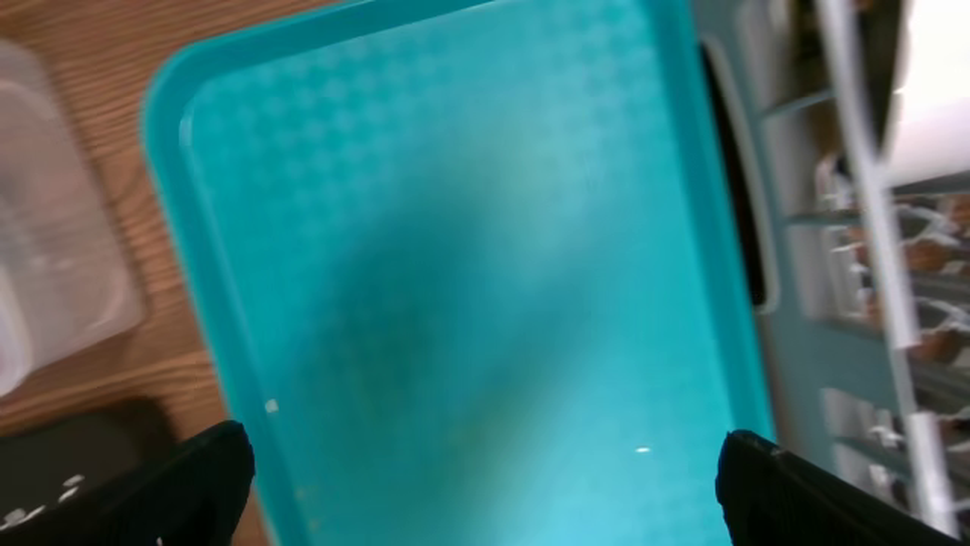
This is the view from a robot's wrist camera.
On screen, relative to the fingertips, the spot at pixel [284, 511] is lower.
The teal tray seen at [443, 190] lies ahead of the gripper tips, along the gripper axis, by 204 millimeters.
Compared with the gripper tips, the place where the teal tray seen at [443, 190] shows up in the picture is higher.
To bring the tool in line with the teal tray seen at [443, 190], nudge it left.
